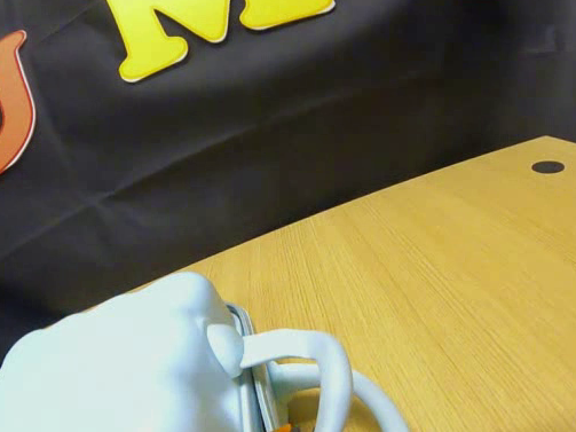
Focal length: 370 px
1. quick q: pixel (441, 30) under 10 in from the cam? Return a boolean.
false
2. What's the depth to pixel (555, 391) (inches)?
6.4
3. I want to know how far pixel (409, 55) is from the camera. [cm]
52.7
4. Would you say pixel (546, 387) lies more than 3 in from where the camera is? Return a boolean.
true
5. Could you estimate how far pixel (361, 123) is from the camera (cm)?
56.4
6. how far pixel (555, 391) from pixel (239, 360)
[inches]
7.9
